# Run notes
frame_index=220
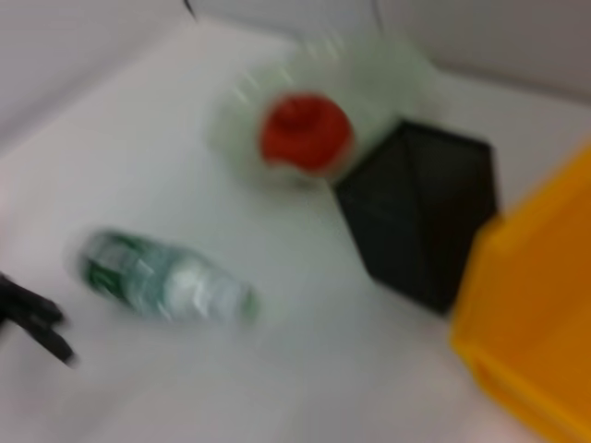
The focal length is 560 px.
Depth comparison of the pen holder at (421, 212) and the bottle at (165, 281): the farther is the bottle.
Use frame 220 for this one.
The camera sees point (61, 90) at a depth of 80.3 cm.
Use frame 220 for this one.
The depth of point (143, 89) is 72.6 cm.
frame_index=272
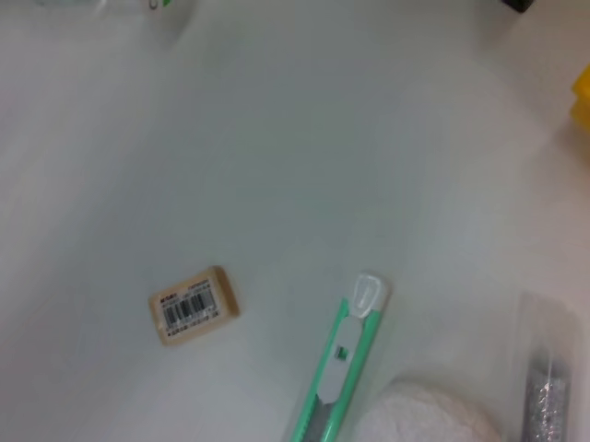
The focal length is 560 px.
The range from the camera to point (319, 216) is 23.0 cm.
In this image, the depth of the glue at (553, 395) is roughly 19.6 cm.
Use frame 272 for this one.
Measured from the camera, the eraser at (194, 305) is 22.7 cm away.
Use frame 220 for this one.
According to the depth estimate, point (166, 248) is 42.7 cm from the camera.
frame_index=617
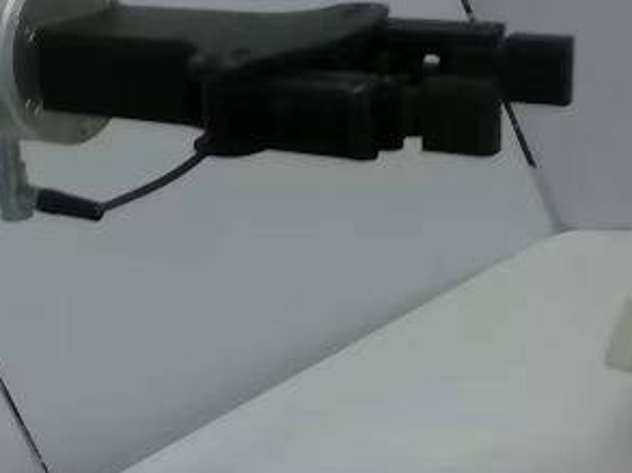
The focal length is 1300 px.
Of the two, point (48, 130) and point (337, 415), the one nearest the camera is point (48, 130).
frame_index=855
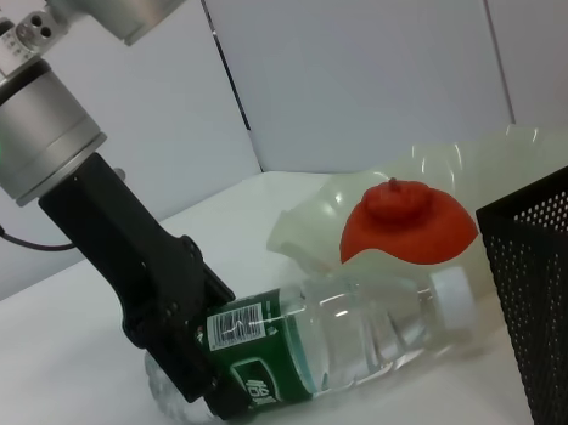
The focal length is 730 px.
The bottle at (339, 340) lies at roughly 37.1 cm from the camera.
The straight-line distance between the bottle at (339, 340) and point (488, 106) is 31.0 cm.
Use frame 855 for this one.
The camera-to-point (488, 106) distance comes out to 60.6 cm.
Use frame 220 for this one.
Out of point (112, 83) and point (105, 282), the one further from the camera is point (112, 83).
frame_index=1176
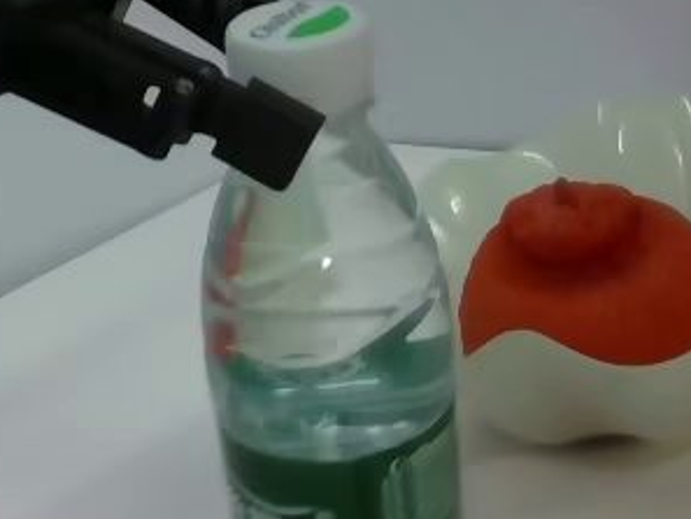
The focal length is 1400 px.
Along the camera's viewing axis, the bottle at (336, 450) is 34.0 cm out.
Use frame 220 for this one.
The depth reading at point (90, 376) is 43.9 cm.
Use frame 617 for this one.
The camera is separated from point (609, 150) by 86.3 cm.
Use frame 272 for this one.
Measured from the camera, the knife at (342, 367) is 21.0 cm away.
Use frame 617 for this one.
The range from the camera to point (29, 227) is 83.8 cm.
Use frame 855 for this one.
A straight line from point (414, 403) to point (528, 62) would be 30.0 cm long.
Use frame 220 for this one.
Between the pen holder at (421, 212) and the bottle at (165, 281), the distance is 19.8 cm.
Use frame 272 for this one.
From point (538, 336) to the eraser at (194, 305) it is 13.2 cm.
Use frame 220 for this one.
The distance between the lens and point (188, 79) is 70.7 cm.
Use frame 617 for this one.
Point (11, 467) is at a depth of 84.0 cm.
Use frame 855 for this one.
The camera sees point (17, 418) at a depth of 50.1 cm.
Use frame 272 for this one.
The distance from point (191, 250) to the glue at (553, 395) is 15.1 cm.
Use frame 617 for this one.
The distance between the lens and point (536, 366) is 71.0 cm.
